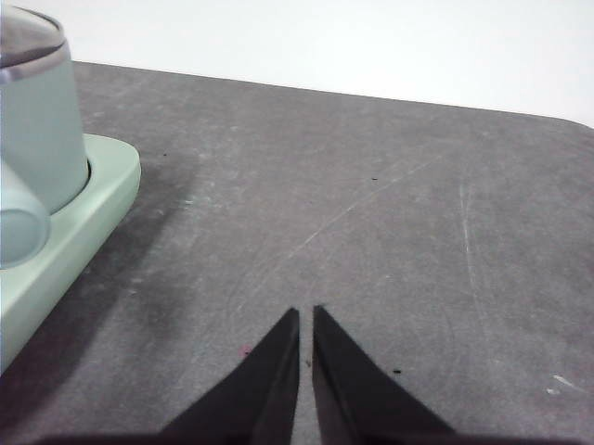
The z-distance from the camera to pixel x=77, y=300 is 27 centimetres.
In the real scene, pixel x=77, y=300 and pixel x=178, y=295 are separated by 6 centimetres, point to point.
Measured from the camera, the closer of pixel x=301, y=92 and pixel x=422, y=247 is pixel x=422, y=247.
Depth comparison of pixel x=178, y=295 and pixel x=82, y=23: the farther is pixel x=82, y=23.
